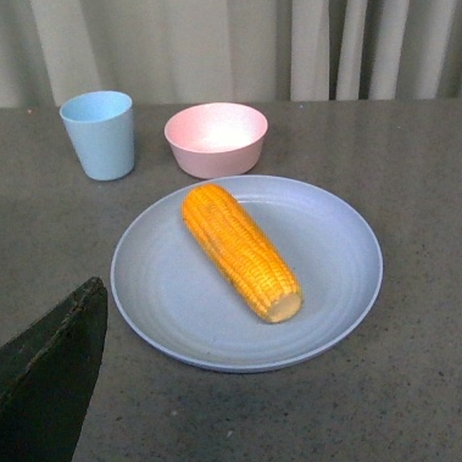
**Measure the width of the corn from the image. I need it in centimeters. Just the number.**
4.7

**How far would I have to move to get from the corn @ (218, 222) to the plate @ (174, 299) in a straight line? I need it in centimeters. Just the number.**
7.2

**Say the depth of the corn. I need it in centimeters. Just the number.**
41.0

